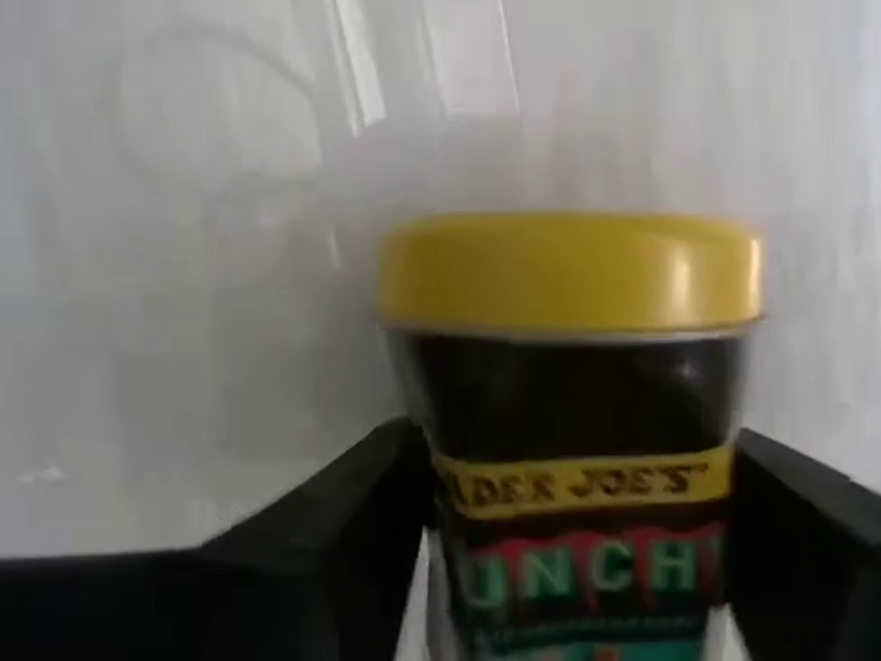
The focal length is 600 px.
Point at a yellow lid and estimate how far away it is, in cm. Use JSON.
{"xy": [485, 272], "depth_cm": 7.3}
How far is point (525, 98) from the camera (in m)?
0.097
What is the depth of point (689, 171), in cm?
10.1
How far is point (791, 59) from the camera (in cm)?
9.7
